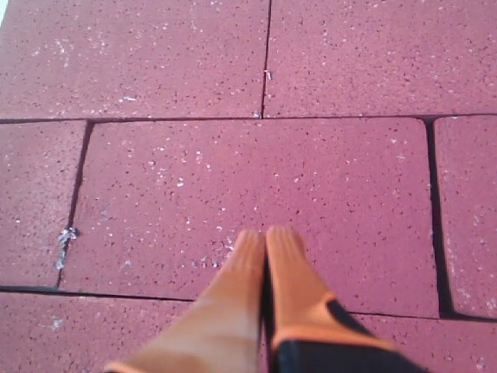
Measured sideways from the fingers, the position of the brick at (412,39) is ninety-nine millimetres right.
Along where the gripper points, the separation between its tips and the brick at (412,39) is one hundred ninety-three millimetres.
